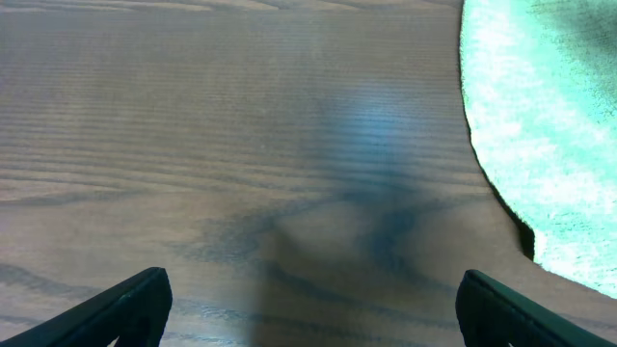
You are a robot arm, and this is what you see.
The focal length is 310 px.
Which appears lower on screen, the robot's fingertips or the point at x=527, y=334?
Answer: the point at x=527, y=334
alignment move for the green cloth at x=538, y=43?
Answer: 0.190 meters to the right and 0.056 meters up
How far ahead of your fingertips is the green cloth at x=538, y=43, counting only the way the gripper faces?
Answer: 0.209 meters
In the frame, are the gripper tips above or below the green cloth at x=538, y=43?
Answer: below
